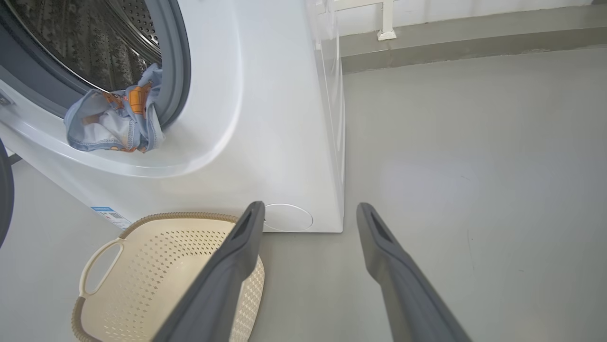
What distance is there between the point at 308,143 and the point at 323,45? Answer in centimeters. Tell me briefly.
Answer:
Just about 11.2 cm.
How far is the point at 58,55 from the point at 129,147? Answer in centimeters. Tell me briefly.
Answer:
Looks like 24.1 cm.
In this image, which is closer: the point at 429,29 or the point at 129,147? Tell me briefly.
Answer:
The point at 129,147 is closer to the camera.
